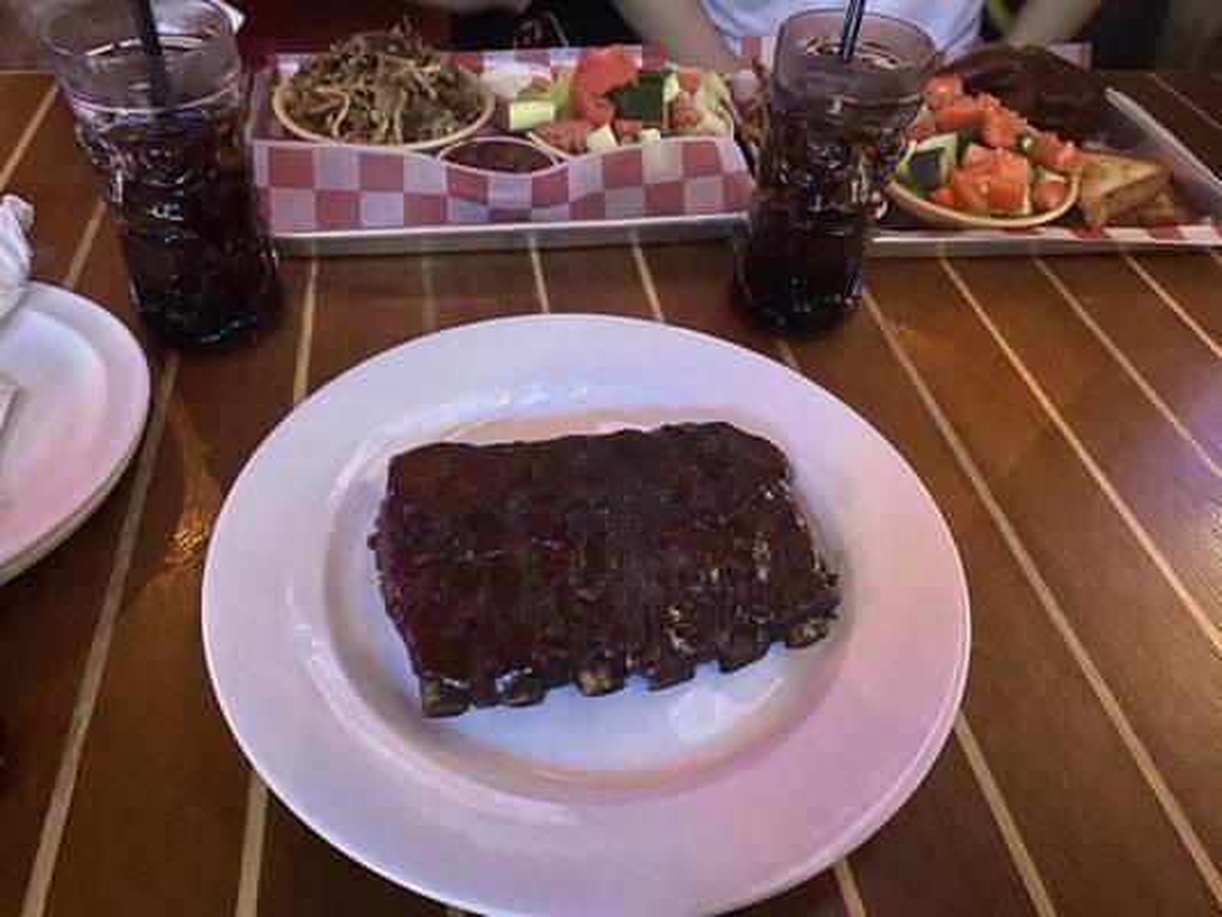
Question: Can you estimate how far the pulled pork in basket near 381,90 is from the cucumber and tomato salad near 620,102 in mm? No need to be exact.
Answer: 149 millimetres

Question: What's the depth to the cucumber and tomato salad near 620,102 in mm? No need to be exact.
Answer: 877 millimetres

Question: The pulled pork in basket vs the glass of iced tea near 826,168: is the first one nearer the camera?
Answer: no

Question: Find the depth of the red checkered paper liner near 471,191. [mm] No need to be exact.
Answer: 781 millimetres

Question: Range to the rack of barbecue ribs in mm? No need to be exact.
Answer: 550 millimetres

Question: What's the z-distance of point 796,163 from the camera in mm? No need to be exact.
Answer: 676 millimetres

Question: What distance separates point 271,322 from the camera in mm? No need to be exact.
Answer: 697 millimetres

